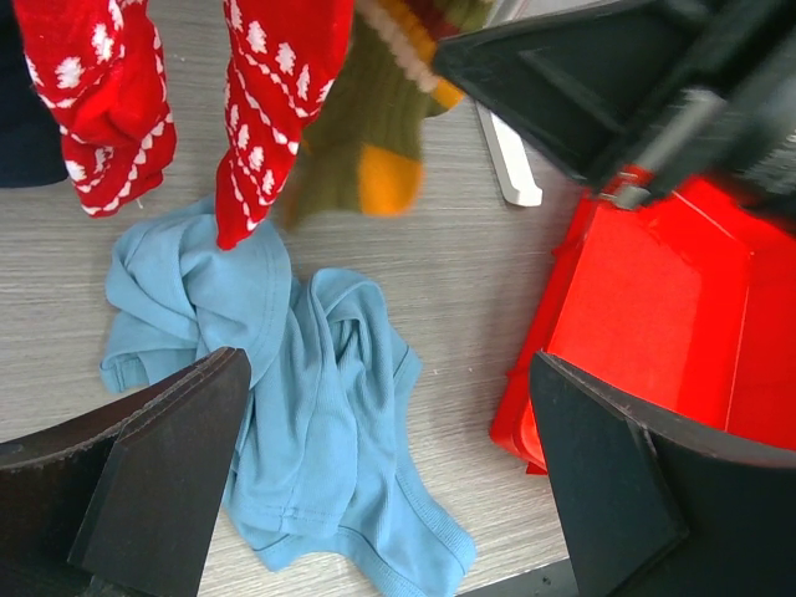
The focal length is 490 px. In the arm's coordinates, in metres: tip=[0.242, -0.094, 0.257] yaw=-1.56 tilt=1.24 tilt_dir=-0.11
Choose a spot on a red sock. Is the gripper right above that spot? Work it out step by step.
Red sock: at (289, 50)
Spot straight below the gripper: (290, 422)
Gap right in the image ≈ -0.038 m
Gap up in the image ≈ 0.110 m
Image right, in the arm's axes = (cos(yaw), sin(yaw)) = (cos(-1.56), sin(-1.56)) = (0.011, -1.000)
Image up, in the arm's axes = (-sin(yaw), cos(yaw)) = (1.000, 0.011)
Move = gap right × image right + gap up × image up = -0.038 × (0.011, -1.000) + 0.110 × (1.000, 0.011) = (0.110, 0.039) m
New position = tip + move = (0.242, -0.094) + (0.110, 0.039) = (0.352, -0.055) m
Distance to move = √(0.110² + 0.039²) = 0.117 m
Lined up (within 0.02 m)? 0.117 ≥ 0.02, so no
